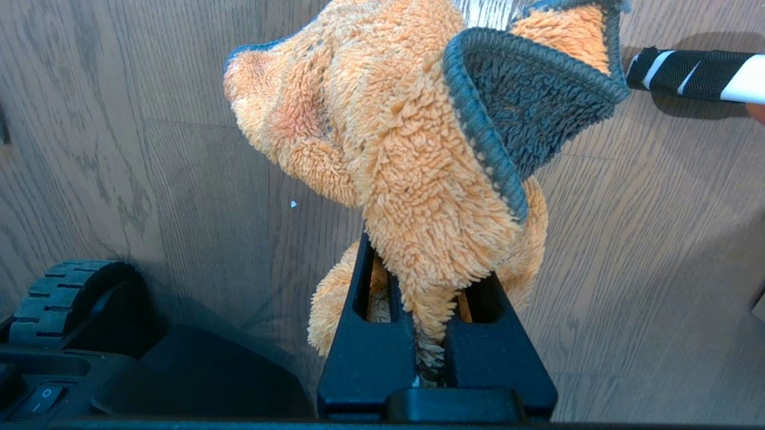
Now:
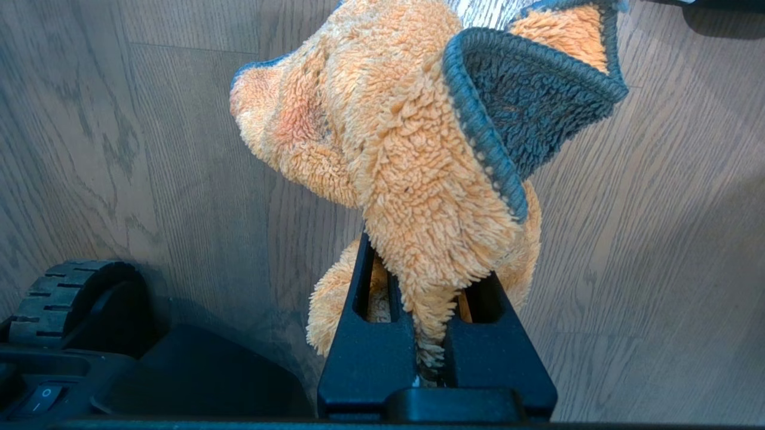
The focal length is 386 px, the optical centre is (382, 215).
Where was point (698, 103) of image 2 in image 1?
[669, 172]
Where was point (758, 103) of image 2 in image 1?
[723, 173]
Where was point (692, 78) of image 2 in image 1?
[662, 151]
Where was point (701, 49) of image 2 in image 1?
[669, 127]
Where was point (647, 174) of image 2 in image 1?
[624, 234]
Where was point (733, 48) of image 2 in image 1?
[698, 127]
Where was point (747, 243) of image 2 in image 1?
[718, 294]
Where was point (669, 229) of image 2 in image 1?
[645, 282]
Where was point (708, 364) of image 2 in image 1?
[685, 400]
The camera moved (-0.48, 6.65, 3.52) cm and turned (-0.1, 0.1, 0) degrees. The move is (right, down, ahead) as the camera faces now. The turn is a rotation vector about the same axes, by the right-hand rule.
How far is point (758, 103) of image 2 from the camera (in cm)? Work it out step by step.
Same point in image 1: (723, 173)
Lens distortion: too large to triangulate
Depth ≈ 38.4 cm
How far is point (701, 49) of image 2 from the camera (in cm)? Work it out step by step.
Same point in image 1: (669, 127)
Lens distortion: small
With the camera's turn undone = (669, 127) rotated by (0.1, -0.1, 0) degrees = (668, 126)
Shift in y = 126 - 49 = 77 px
Pixels from centre = 126 - 215 = -89 px
Depth = (focal length · move down - pixels from centre · move ahead) / shift = (386 · 6.65 - (-89) · 3.52) / 77 = (2566.9 - (-313.28)) / 77 = 2880.18 / 77 = 37.4 cm
